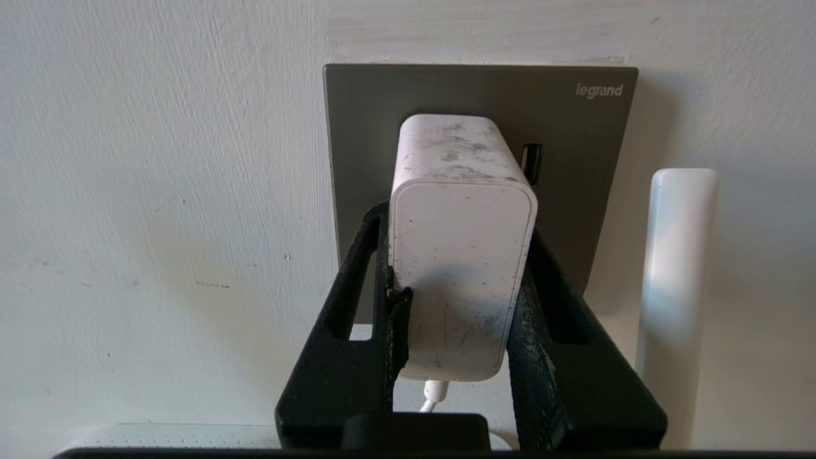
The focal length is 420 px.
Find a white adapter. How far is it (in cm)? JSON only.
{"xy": [463, 198], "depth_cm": 8.6}
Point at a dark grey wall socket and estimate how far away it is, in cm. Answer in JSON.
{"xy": [556, 107], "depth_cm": 12.3}
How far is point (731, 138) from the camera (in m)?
0.139
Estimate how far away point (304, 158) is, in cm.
13.7
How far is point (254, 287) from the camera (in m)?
0.159
